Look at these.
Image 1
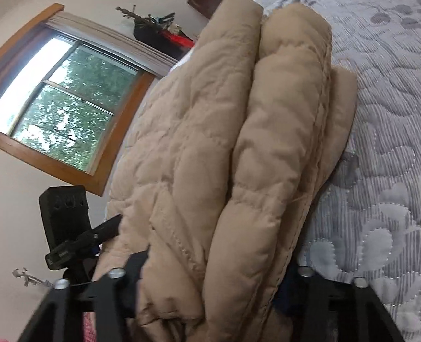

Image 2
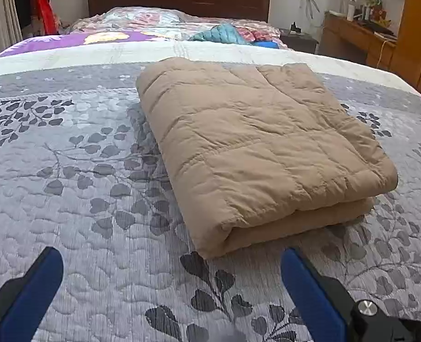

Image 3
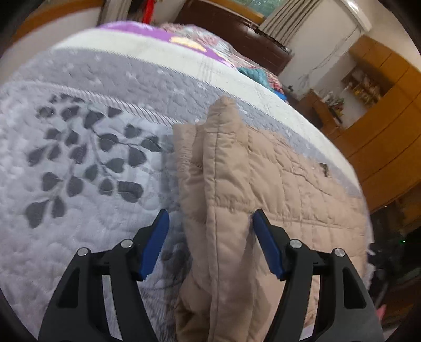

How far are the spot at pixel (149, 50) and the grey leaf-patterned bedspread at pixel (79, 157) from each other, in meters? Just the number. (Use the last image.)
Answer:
0.31
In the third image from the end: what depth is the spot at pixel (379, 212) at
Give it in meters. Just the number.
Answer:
0.07
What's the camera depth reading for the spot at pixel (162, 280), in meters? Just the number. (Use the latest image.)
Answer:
0.11
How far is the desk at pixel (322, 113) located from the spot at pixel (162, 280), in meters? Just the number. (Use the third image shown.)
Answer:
2.75
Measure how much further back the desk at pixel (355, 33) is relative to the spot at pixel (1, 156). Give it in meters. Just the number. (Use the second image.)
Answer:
1.88
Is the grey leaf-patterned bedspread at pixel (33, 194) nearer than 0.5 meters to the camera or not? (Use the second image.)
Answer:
Yep.
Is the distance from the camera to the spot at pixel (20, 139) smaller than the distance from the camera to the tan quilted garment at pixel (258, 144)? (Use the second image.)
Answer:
Nope.
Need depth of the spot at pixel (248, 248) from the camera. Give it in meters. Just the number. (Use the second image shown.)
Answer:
0.26
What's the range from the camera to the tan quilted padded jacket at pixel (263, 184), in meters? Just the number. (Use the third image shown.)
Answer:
0.14
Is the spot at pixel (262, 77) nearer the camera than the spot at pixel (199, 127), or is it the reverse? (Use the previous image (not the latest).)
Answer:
spot at pixel (199, 127)
